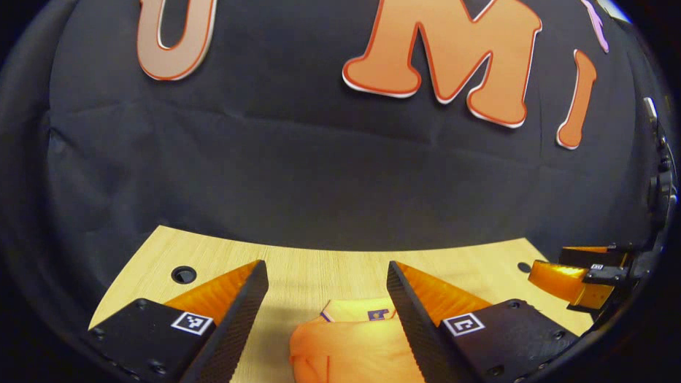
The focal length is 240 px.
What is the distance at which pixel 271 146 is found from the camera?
1.209ft

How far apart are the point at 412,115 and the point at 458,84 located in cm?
10.0

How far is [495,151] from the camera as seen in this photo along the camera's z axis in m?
0.389

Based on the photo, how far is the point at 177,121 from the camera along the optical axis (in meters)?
0.331

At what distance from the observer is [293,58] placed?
0.932 feet

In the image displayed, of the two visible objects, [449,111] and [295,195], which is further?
[295,195]

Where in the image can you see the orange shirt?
(359,360)

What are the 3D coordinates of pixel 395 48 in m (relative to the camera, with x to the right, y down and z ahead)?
(0.084, -0.234, 0.275)

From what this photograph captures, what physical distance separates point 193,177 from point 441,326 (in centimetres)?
47.6

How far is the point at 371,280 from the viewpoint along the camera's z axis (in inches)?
18.43

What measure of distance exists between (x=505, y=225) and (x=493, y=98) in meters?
0.427

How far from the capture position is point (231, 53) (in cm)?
26.8

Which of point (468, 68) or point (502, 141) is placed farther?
point (502, 141)

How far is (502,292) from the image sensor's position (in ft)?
1.387

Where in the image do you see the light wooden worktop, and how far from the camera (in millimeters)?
(314, 269), 491 millimeters

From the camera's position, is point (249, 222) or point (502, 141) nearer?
point (502, 141)

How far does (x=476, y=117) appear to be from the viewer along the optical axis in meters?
0.347

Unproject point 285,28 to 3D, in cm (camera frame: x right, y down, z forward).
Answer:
(-7.9, -26.7, 25.4)

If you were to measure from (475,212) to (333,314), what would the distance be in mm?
396
